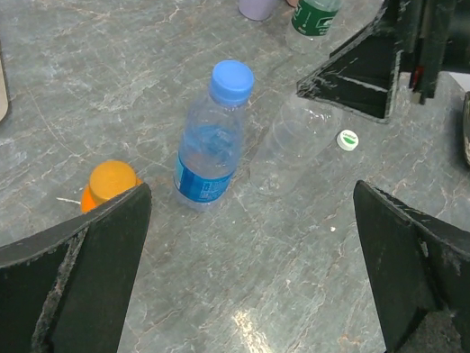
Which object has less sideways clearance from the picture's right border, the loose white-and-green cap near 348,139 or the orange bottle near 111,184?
The loose white-and-green cap

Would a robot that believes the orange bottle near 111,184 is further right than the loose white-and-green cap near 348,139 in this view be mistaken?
Yes

